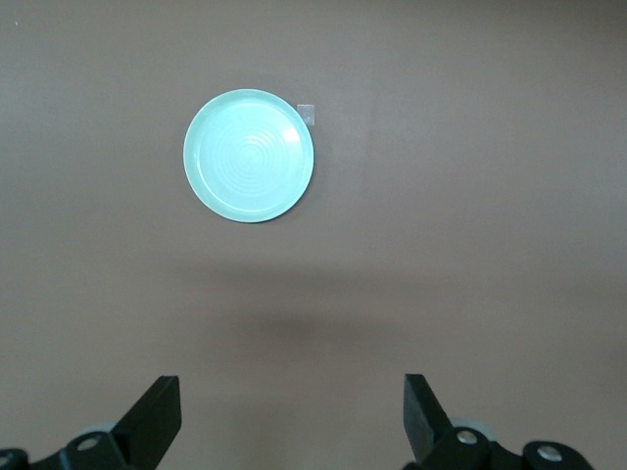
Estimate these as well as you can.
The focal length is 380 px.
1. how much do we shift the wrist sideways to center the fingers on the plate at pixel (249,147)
left: 88 millimeters
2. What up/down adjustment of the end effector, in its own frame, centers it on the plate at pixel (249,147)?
up: 161 millimeters
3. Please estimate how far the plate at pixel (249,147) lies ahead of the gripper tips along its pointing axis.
approx. 400 millimeters
